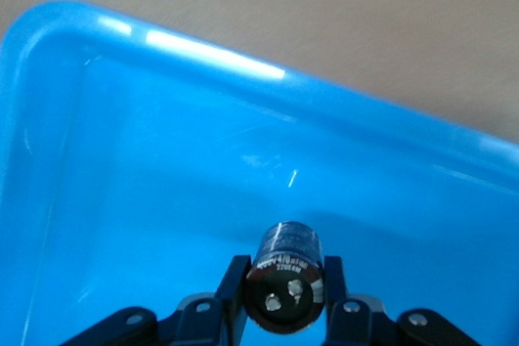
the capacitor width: 1.1in
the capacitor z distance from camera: 5.3in
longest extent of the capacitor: 1.9in
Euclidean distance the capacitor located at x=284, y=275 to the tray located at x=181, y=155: 4.3in
